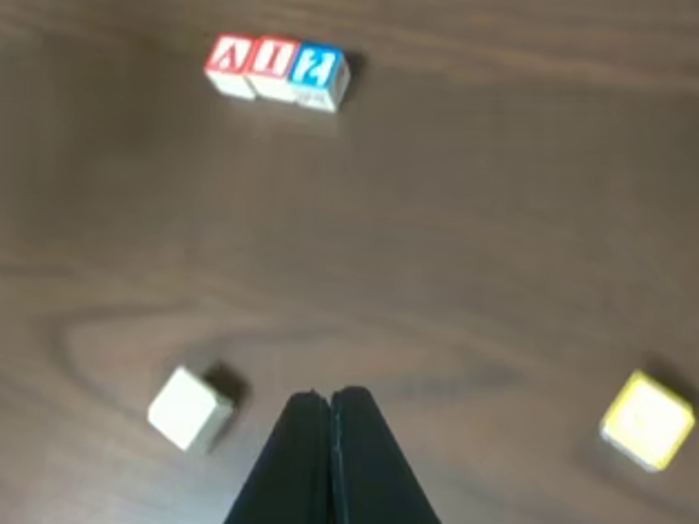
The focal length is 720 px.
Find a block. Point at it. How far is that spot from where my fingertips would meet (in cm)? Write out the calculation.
Where the fingertips would meet: at (318, 443), depth ~ 9.5 cm
Block: at (649, 422), depth ~ 33.2 cm
Forward = object depth - fingertip depth = 33.2 - 9.5 = 23.7 cm
Right of the fingertips ~ 15.3 cm
Down from the fingertips ~ 7.8 cm
Total distance = sqrt(forward**2 + right**2 + down**2) = sqrt(23.7**2 + 15.3**2 + 7.8**2) = 29.3 cm
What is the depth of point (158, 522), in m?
0.399
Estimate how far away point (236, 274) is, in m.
0.450
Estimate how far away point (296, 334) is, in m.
0.424
